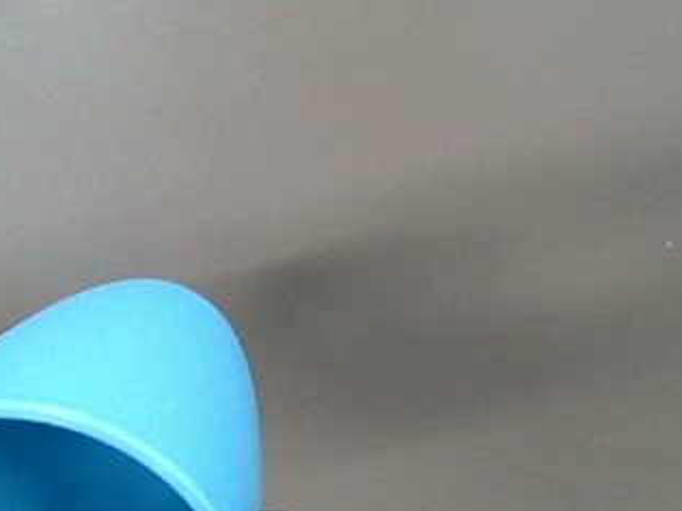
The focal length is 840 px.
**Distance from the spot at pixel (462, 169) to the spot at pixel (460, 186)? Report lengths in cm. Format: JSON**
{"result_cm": 0.8}

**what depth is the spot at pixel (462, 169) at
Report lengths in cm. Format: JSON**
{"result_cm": 37.2}

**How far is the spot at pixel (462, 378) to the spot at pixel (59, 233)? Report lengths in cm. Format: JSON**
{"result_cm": 19.5}

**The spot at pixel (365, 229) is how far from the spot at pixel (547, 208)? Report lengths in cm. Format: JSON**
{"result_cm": 8.2}

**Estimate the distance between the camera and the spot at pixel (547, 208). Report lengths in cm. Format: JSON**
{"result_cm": 37.8}

